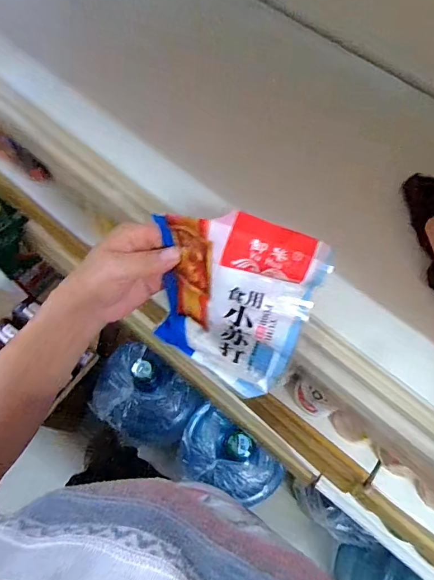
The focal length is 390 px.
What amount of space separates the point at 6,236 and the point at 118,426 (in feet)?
1.840

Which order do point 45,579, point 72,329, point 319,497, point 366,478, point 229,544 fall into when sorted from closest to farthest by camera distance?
1. point 45,579
2. point 229,544
3. point 72,329
4. point 366,478
5. point 319,497

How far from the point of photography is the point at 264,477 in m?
0.890

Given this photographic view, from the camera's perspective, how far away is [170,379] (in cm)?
97.6

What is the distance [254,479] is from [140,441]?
29.5 cm

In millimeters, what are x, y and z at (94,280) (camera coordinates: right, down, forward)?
(-103, -8, 334)

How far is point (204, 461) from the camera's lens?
915mm

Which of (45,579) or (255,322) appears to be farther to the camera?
(255,322)

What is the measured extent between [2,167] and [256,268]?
1.946 ft

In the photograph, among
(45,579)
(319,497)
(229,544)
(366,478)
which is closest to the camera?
(45,579)

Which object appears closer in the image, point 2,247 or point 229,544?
point 229,544

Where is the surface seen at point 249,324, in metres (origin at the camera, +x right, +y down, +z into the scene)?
(0.026, 0.027, 0.306)

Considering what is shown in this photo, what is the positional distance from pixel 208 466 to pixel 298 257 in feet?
2.543

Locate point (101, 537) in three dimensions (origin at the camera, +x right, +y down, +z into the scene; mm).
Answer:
(-65, 140, 224)

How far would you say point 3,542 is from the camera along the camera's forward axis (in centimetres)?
21.6

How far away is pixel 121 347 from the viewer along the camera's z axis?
3.316 feet

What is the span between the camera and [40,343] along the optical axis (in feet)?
1.147

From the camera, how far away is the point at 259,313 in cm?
29.8

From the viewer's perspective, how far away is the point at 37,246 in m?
1.088

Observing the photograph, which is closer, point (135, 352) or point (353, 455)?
point (353, 455)

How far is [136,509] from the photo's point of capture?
253 millimetres

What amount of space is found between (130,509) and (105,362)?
2.663 ft

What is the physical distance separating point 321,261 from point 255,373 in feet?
0.422
